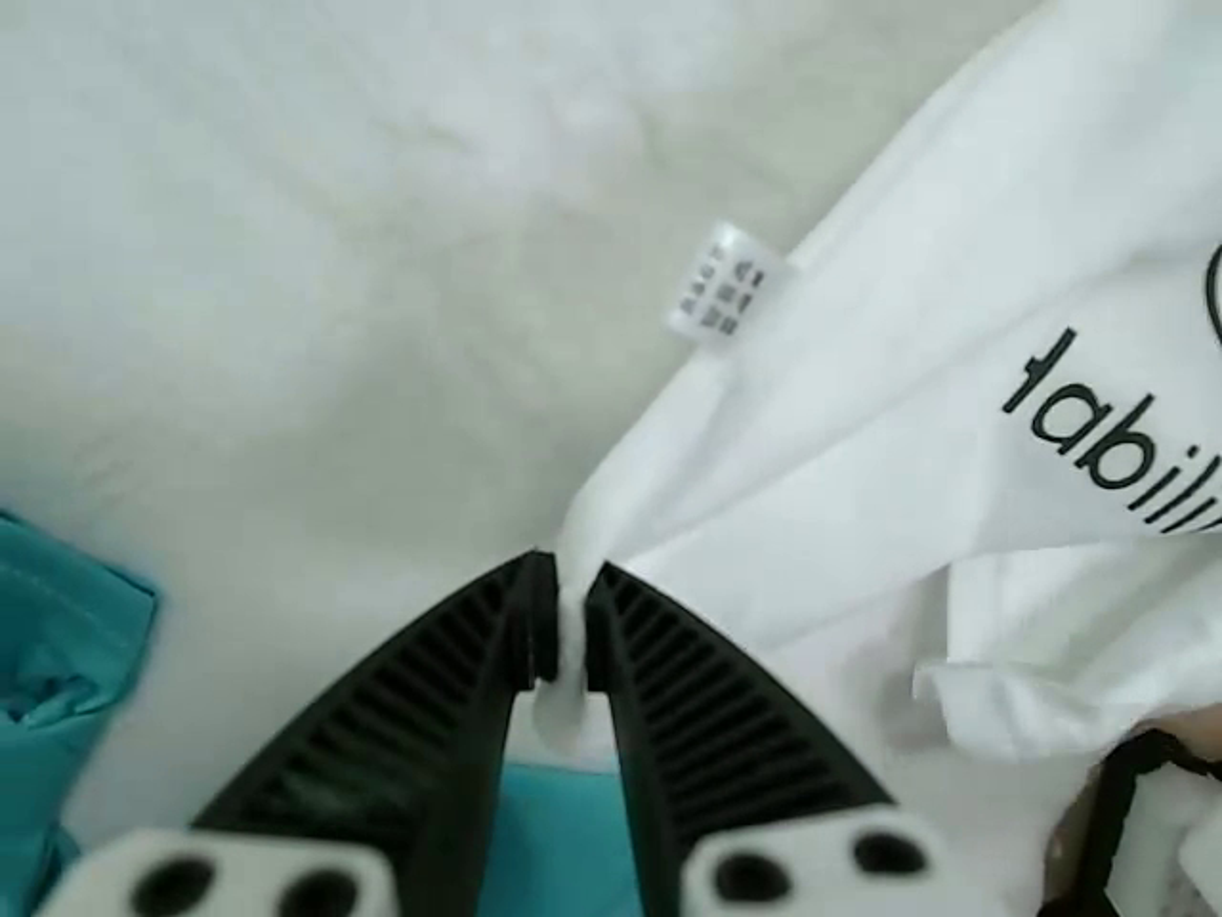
How long is the small sewn label (cm)? Just the number. 2.0
Width of the small sewn label please. Answer in cm. Just the number. 1.4
Report the depth value at the teal cloth at column 73, row 616. Answer in cm. Just the number. 17.1
